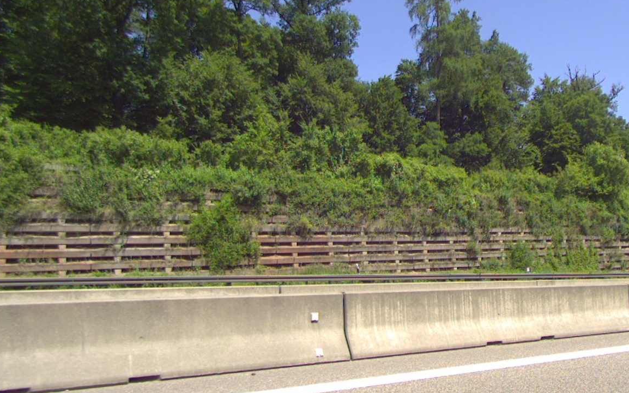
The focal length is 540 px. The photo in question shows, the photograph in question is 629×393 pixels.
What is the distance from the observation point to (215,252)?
1139 inches

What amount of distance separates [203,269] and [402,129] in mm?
35627

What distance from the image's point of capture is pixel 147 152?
29.8 metres

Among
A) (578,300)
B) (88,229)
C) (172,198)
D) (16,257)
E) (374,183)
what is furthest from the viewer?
(374,183)

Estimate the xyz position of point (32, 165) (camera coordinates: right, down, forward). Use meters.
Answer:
(-13.30, -1.33, 26.78)

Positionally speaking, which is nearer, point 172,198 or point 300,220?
point 172,198

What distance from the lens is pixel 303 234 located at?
31912mm

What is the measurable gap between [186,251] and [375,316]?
23.5 meters

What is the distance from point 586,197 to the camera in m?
45.2

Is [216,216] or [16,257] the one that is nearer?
[16,257]

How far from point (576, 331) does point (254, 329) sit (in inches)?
217

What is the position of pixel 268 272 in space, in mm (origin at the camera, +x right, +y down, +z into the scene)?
(-2196, 3558, 26149)

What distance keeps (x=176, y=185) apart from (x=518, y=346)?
24801 millimetres

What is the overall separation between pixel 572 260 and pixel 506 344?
128ft

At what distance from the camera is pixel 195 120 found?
46970 mm

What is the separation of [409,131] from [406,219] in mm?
29977

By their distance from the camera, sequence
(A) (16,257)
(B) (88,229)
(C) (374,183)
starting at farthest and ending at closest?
(C) (374,183), (B) (88,229), (A) (16,257)

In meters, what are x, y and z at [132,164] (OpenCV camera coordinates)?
(-9.44, -1.57, 28.95)

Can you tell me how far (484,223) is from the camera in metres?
38.4

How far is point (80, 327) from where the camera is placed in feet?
17.9

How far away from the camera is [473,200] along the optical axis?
38.9 metres

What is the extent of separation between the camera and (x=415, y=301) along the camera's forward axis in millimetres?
7335

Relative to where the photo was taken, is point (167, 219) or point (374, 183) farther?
point (374, 183)
